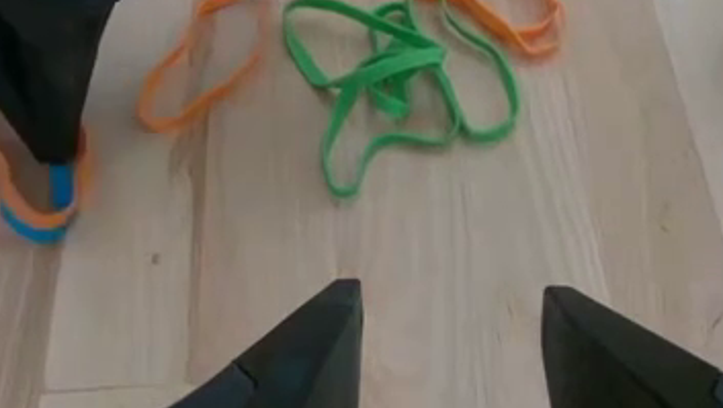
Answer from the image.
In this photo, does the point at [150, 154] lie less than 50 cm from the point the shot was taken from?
Yes

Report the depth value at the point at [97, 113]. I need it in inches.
Approx. 10.0 in

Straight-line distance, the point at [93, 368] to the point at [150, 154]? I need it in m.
Approx. 0.077 m

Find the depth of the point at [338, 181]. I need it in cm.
Approx. 24.3 cm

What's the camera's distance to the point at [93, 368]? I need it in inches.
Approx. 8.5 in

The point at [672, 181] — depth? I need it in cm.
Approx. 24.3 cm

